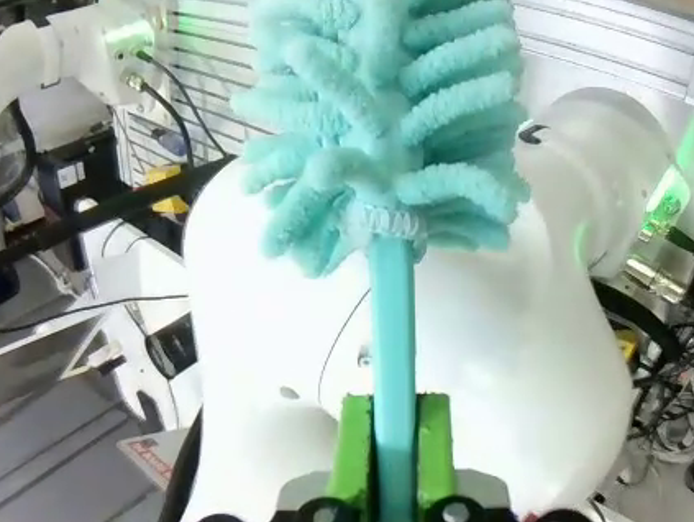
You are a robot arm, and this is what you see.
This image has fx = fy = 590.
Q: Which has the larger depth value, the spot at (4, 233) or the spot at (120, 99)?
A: the spot at (4, 233)
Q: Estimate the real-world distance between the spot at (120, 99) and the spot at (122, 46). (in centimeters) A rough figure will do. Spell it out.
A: ten centimetres
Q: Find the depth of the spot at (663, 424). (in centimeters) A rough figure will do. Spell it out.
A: one hundred forty-three centimetres
